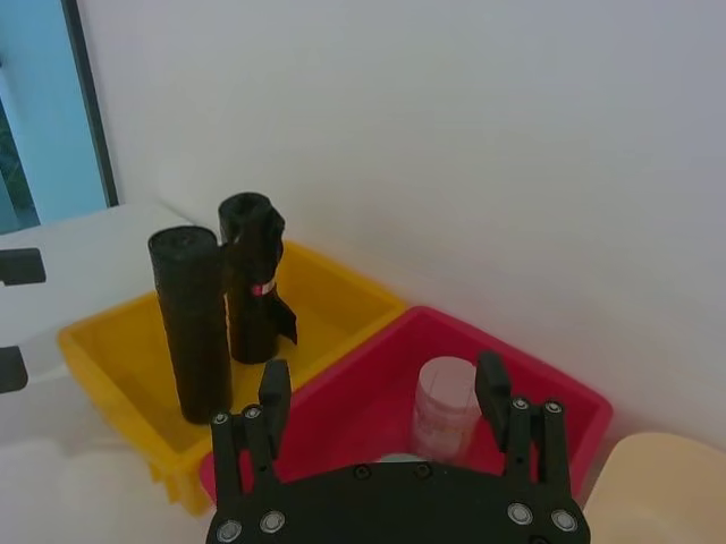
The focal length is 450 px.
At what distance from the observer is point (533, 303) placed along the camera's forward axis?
357 mm

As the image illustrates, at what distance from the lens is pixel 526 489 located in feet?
0.33

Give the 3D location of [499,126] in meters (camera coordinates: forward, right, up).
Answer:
(0.325, 0.098, 0.106)

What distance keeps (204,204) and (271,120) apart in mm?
202

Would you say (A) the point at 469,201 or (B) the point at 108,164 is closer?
(A) the point at 469,201

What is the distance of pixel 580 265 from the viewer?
32.2cm

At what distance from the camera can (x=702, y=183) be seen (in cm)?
25.8

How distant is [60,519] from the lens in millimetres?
295

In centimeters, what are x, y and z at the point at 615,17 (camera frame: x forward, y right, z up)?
(25.8, 14.6, 14.9)

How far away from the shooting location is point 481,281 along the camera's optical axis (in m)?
0.38

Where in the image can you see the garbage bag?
(252,273)

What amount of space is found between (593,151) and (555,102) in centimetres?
4.1

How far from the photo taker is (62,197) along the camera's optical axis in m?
1.10

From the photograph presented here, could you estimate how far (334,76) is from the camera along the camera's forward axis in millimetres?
404

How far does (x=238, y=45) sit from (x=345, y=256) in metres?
0.25

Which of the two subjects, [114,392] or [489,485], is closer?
[489,485]

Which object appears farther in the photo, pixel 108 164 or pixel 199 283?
pixel 108 164

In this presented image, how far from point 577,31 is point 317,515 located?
0.990 ft
